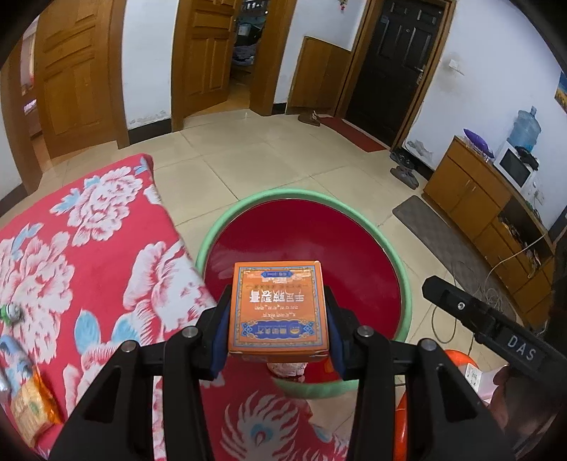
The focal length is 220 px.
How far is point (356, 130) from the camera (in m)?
2.177
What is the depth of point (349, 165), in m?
1.515
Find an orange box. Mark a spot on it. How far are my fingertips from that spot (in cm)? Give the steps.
Where the fingertips would meet: pixel (280, 291), depth ≈ 13.1 cm
Orange box: pixel (279, 309), depth ≈ 9.4 cm
Ahead = object depth − fingertip depth = 9.4 − 13.1 = -3.7 cm
Right of the fingertips ≈ 0.0 cm
Down from the fingertips ≈ -0.1 cm
Straight-line distance = √(ahead² + right² + down²) = √((-3.7)² + 0.0² + (-0.1)²) = 3.7 cm
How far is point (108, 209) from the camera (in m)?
0.193
